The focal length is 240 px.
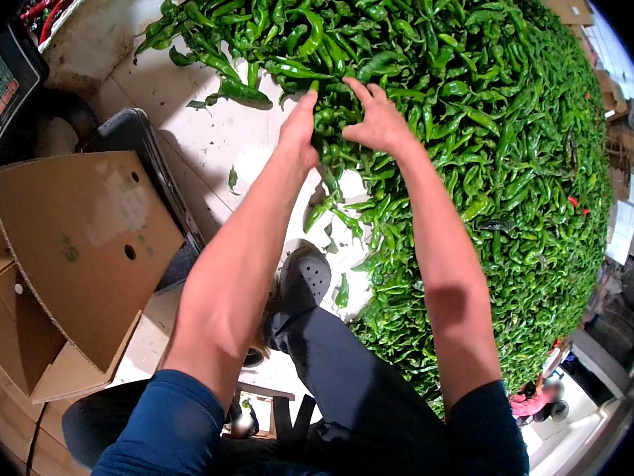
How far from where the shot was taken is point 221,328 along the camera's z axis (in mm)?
209

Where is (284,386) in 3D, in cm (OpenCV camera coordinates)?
(-10.0, 47.8, 67.3)

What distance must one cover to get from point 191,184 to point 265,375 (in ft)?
1.889

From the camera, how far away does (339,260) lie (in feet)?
1.848

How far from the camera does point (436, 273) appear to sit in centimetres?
27.6

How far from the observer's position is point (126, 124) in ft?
0.909

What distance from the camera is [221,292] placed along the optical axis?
223mm

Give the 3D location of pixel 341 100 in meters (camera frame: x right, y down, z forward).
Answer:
(0.046, -0.241, 0.377)

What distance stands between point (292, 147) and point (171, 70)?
0.323 m

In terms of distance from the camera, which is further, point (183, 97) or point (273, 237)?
point (183, 97)

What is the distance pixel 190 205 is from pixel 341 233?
0.332 m

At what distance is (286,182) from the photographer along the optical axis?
30.6 cm

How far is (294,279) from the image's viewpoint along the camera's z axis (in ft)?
1.657

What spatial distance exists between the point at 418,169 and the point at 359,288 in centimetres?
38.5

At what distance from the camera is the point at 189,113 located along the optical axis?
0.378m

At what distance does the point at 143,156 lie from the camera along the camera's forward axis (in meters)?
0.305

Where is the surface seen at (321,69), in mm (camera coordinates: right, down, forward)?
(12, -320, 381)

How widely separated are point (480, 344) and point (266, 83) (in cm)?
53.4

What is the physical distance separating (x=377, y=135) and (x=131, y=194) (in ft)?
1.124
